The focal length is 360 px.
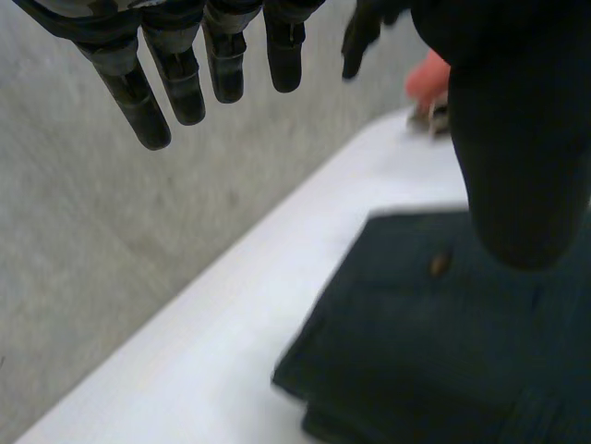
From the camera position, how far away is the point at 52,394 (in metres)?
0.53

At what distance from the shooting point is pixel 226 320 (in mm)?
466

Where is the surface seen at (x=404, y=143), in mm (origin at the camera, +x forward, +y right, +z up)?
(660, 196, 148)

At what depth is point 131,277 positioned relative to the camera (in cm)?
59.5

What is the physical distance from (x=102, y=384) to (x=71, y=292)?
0.14 meters

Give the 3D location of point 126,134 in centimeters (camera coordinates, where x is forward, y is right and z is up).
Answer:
(58.8, -27.6, 14.8)

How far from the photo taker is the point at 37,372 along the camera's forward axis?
521 millimetres

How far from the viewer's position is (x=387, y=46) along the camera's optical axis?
3.132 ft

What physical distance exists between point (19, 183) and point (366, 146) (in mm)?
608

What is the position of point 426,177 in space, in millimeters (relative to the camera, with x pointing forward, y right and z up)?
(504, 180, 67)

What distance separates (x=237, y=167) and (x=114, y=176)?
22.2 cm

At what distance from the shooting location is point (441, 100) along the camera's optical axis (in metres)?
0.54

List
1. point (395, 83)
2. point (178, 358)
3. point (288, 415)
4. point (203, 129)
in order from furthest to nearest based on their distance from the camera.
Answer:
1. point (395, 83)
2. point (203, 129)
3. point (178, 358)
4. point (288, 415)

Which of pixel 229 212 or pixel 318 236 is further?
pixel 229 212

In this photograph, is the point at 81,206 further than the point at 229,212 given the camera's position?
No

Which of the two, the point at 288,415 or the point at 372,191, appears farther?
the point at 372,191

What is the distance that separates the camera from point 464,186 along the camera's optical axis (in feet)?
1.41

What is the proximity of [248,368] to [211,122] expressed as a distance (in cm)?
46.9

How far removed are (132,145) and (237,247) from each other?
0.25 metres

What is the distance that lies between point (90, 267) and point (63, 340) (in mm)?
113

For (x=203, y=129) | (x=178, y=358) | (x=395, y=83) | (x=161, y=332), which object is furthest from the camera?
(x=395, y=83)

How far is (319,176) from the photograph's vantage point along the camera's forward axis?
773 mm

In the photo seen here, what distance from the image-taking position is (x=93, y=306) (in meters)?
0.56
